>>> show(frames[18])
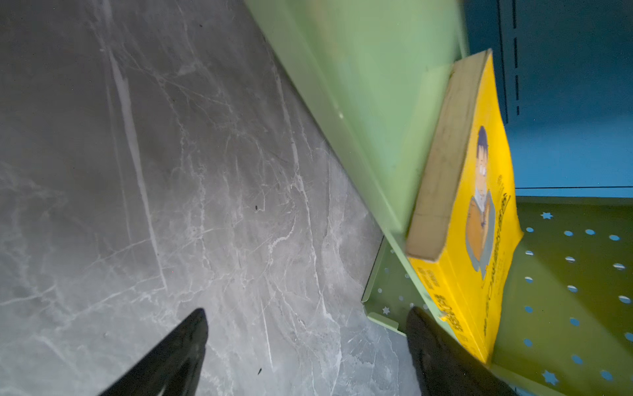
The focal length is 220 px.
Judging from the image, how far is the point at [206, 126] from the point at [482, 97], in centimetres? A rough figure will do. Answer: 18cm.
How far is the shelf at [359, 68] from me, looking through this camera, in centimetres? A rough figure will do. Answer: 8cm.
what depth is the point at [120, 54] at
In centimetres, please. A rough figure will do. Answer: 13cm.
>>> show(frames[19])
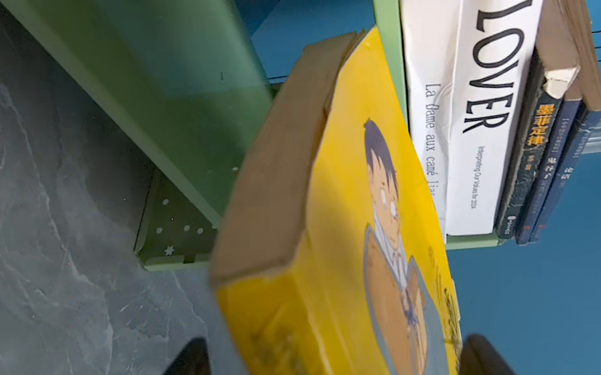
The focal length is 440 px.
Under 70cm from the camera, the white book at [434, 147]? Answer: Yes.
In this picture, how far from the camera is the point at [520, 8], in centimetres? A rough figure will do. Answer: 17cm.
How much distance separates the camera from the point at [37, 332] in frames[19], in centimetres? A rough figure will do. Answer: 36cm.
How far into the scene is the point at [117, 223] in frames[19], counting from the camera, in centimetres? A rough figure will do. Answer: 44cm.
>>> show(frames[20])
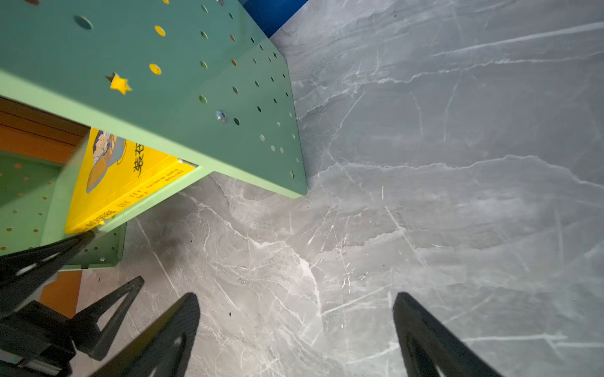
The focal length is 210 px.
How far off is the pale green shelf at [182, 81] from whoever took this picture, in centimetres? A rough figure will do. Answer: 13cm.
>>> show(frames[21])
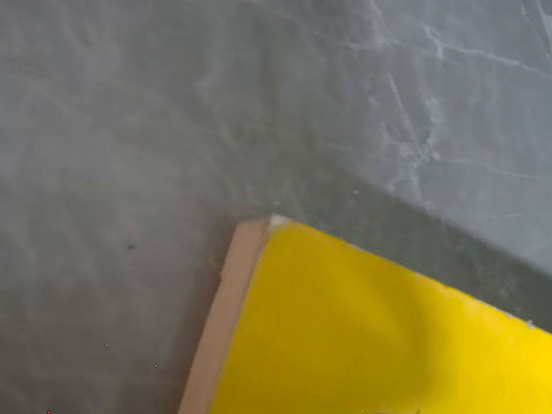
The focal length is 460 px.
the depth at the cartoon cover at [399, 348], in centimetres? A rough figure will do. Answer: 10cm.
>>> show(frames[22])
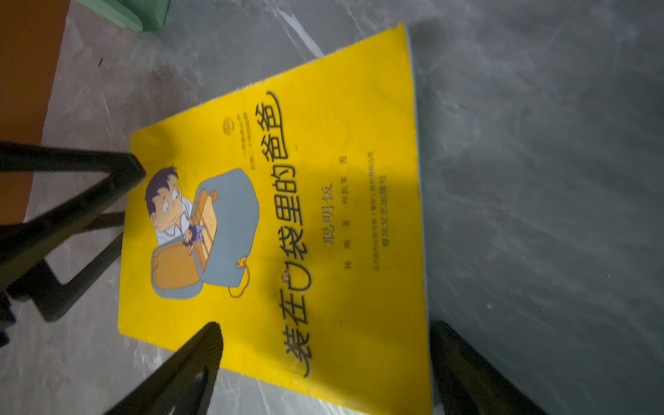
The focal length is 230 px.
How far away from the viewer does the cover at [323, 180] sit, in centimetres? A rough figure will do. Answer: 11cm.
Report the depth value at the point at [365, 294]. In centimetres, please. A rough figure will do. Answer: 10cm.
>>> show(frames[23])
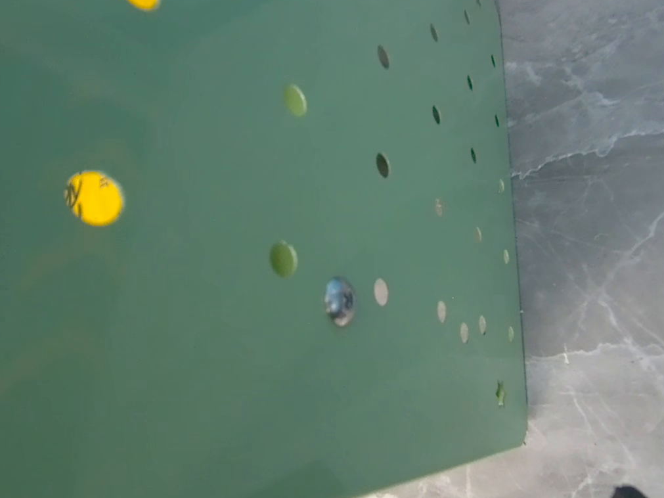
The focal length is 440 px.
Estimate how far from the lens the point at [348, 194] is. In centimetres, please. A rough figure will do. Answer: 10cm.
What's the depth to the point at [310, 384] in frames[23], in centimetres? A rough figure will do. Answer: 8cm.
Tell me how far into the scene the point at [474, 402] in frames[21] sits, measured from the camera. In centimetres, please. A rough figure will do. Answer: 11cm.
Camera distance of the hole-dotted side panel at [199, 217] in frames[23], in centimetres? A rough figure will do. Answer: 7cm.
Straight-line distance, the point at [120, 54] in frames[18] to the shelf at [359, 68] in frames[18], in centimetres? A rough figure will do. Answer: 14cm.
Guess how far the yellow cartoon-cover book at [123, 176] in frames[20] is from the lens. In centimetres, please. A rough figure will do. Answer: 18cm.
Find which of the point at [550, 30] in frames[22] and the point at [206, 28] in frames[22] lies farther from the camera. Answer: The point at [206, 28] in frames[22].
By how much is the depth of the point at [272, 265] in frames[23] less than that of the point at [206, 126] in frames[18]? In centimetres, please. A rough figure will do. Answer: 8cm.
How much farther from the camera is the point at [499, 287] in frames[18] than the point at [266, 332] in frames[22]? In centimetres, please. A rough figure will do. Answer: 10cm.
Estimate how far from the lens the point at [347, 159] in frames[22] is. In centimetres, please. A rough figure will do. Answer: 10cm.
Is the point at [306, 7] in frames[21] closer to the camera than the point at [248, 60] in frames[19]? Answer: Yes.
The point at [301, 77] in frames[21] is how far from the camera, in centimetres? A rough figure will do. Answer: 12cm.
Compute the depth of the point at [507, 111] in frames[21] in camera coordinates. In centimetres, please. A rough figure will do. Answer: 14cm.
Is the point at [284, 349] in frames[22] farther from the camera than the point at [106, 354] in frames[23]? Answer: Yes.
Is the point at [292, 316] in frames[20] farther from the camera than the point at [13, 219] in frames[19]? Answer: No.
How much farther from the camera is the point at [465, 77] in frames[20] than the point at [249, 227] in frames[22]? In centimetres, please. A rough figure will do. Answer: 5cm.
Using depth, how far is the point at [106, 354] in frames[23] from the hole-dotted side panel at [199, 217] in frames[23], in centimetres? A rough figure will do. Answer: 2cm.
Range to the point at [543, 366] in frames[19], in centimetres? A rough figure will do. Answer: 71cm.
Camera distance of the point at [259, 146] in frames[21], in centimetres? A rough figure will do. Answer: 11cm.
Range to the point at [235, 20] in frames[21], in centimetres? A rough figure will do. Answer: 11cm.
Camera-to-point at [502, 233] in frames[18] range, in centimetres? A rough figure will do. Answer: 21cm.
